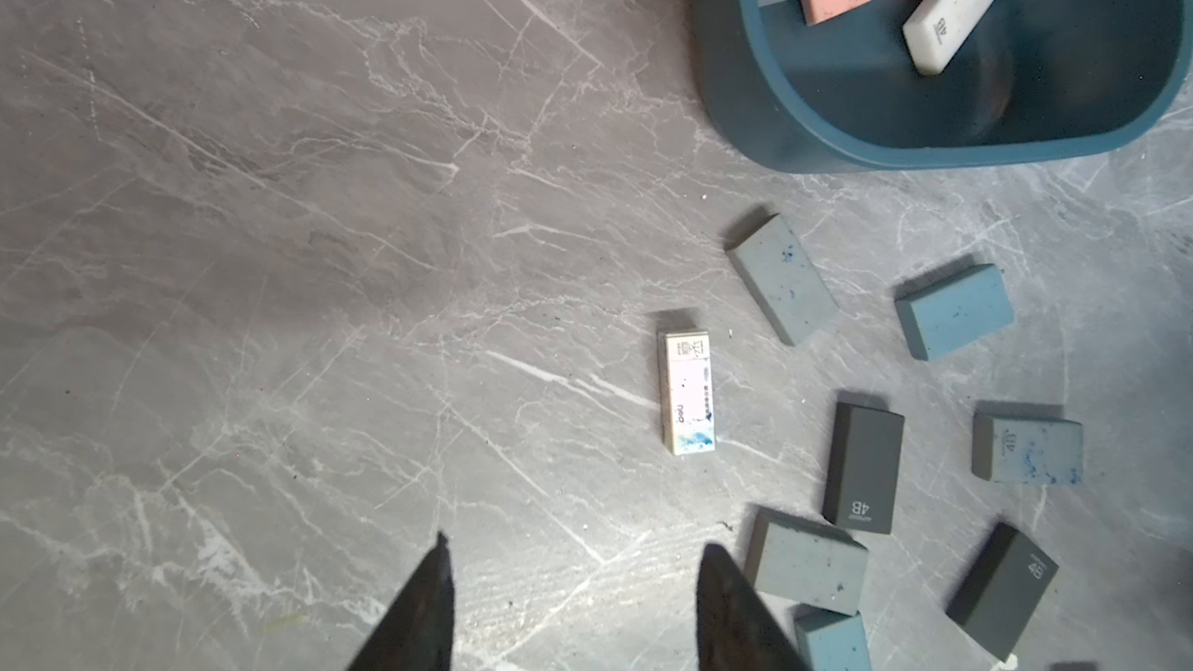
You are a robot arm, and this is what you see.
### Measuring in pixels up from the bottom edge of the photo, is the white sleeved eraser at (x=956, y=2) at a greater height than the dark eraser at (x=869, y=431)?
yes

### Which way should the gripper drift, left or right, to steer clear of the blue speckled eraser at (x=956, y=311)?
left

